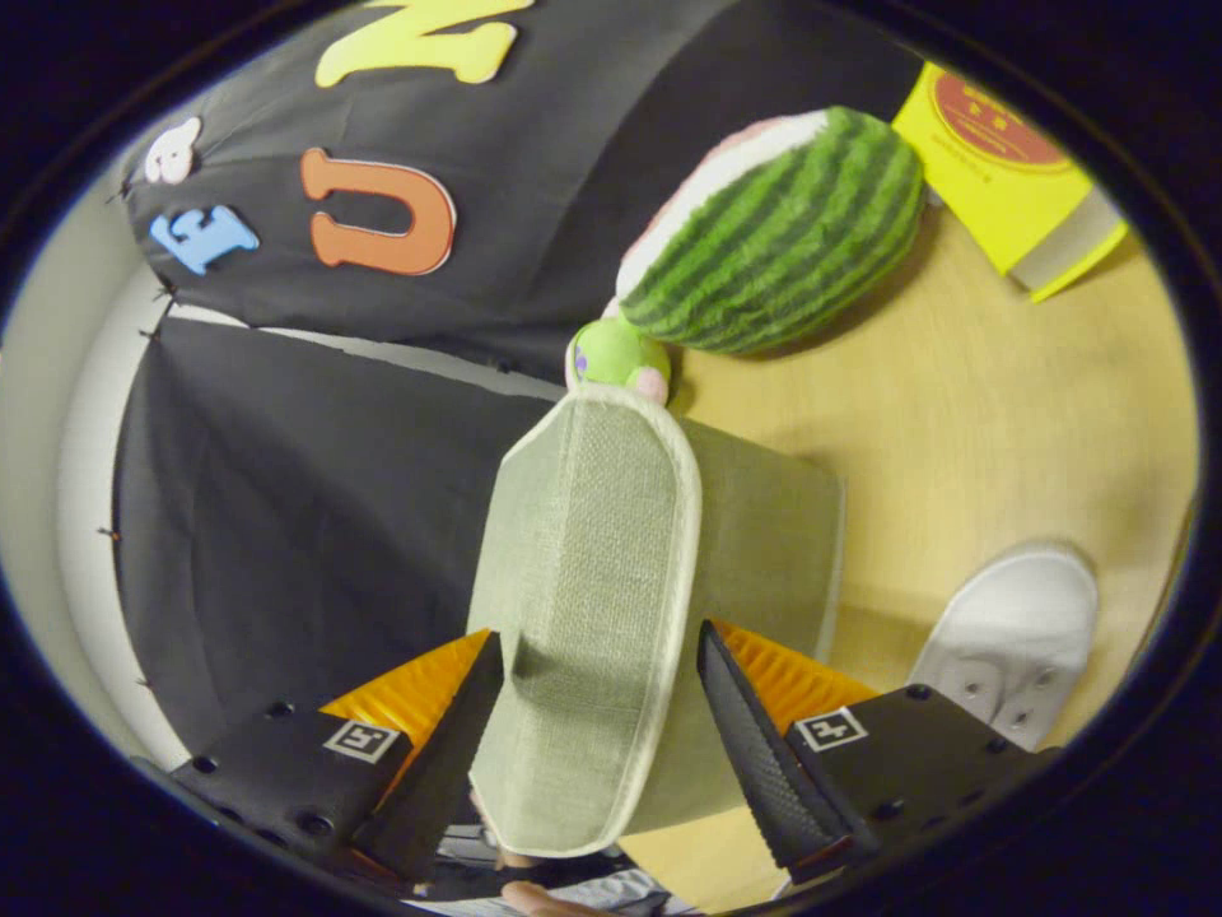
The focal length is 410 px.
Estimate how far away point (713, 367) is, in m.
0.388
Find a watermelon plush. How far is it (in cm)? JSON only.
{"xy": [782, 236], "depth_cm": 16.8}
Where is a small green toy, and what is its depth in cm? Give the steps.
Location: (616, 357)
Edges: (568, 349), (671, 368)
Size in the image = √((671 − 568)² + (368 − 349)²) = 105 px
Physical size ≈ 11.1 cm
Depth = focal length × physical size / size in the image = 410 × 11.1 / 105 = 43.3 cm
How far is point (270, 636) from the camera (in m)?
0.645
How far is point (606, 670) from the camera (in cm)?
11.8
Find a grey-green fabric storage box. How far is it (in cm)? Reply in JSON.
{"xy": [769, 547], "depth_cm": 16.4}
